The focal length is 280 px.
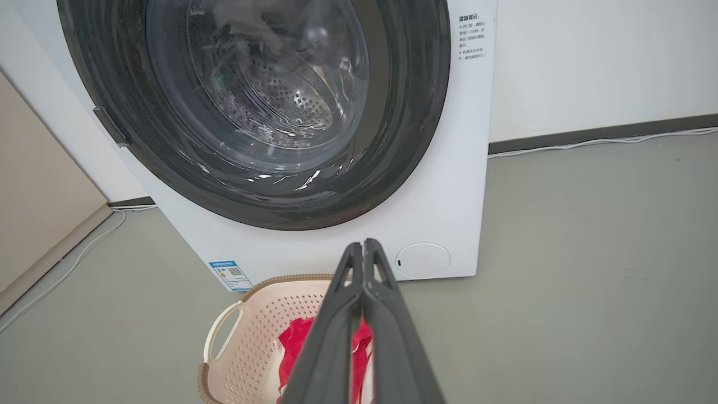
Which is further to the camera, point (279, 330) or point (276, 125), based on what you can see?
point (279, 330)

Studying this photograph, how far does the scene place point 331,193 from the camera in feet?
1.47

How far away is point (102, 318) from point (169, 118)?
75.4 centimetres

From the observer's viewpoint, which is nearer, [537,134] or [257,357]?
[257,357]

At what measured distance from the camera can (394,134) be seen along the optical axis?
0.37 m

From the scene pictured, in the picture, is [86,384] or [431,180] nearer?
[431,180]

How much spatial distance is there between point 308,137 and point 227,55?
15.8 cm

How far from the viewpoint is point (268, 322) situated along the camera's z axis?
53.9 centimetres

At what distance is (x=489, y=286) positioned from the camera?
0.56 m

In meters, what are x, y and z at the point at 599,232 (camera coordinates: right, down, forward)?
(0.533, 0.062, 0.594)

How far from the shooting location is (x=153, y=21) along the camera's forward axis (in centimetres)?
33.3

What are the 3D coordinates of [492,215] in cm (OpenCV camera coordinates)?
(34.6, 3.2, 70.9)

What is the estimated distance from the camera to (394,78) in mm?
329

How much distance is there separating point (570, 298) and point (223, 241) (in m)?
0.69

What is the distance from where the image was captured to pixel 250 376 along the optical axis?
1.560ft

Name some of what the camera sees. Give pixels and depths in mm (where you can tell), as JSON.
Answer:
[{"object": "basket", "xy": [252, 336], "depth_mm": 505}, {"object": "beige panel", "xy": [40, 218]}]

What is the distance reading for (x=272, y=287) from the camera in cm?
52.2

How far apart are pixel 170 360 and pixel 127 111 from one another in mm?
551
